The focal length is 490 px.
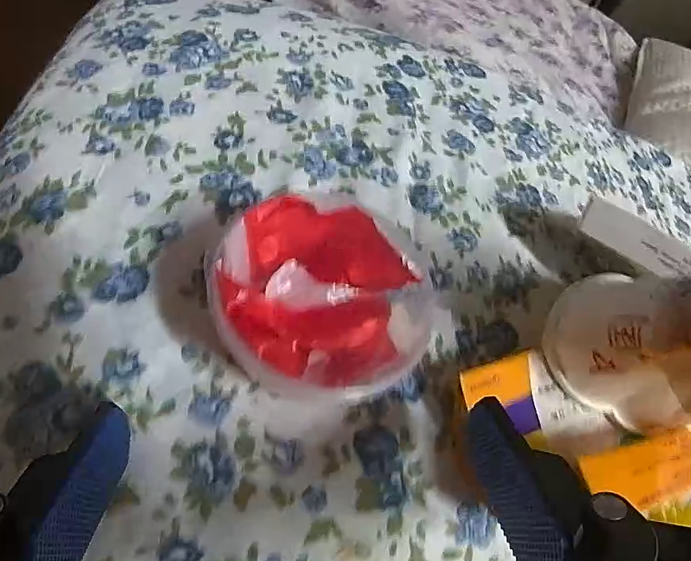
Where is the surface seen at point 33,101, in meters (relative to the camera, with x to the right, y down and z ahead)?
(-0.120, -0.071, 0.154)

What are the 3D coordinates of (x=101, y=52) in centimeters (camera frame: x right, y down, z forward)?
(-10.2, -9.8, 17.4)

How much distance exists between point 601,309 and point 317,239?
8.5 centimetres

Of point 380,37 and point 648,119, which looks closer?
point 380,37

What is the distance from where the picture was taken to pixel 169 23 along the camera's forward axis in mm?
193

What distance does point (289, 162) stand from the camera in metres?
0.173

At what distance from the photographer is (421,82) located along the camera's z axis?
0.222 metres

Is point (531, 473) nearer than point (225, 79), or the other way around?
point (531, 473)

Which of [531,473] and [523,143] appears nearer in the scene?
[531,473]

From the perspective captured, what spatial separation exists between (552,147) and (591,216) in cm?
8.4

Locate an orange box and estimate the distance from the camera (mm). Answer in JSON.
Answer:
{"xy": [649, 460], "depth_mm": 114}

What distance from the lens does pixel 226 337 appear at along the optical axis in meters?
0.110

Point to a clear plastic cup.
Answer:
[306, 294]

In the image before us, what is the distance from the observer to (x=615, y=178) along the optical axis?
0.801 ft

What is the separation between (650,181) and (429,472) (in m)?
0.240

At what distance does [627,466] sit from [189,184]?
0.519 ft

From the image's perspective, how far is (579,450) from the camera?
0.448ft

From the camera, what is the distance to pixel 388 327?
0.121 meters

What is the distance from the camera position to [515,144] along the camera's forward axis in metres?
0.225
